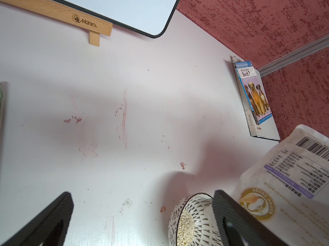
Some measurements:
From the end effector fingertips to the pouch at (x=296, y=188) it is 8.3 inches.
